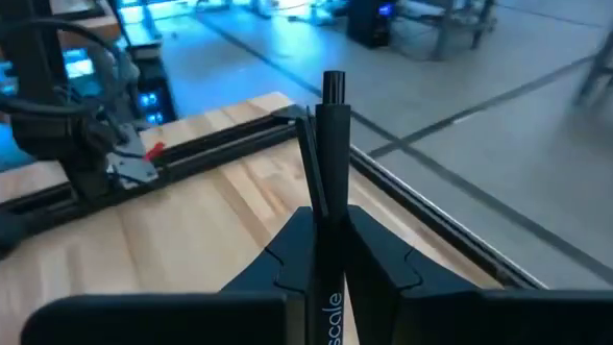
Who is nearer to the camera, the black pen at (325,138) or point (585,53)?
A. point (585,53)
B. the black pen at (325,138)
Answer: B
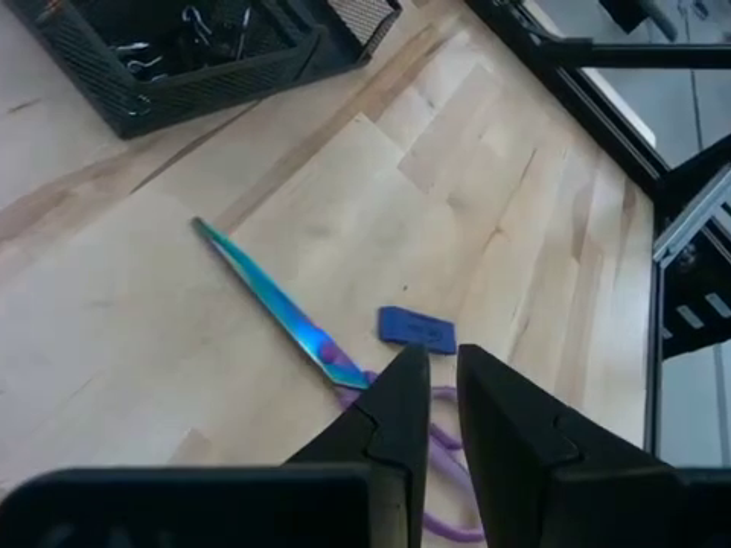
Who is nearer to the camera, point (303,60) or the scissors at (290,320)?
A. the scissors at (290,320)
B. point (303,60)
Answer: A
